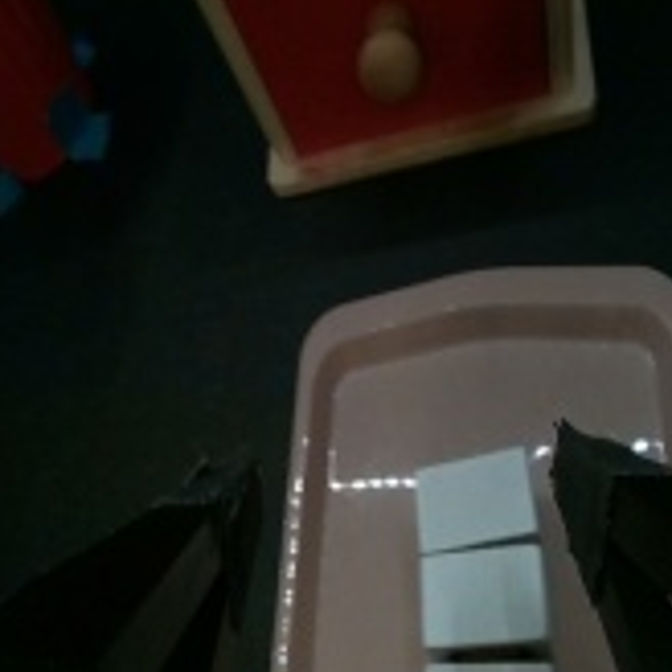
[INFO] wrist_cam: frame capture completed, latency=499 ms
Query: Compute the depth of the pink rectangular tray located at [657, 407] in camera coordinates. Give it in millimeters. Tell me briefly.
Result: The depth is 222 mm.
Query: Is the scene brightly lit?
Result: No, it is dim.
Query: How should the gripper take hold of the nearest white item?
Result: It should close gently on two opposite sides of the item and lift it straight up.
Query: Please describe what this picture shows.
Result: The picture shows a pinkish tray holding white blocks between two dark gripper fingers, with a red panel with a wooden frame and round knob behind it and a red and blue object at the upper left.
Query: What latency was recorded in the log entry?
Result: The recorded latency was 499 ms.
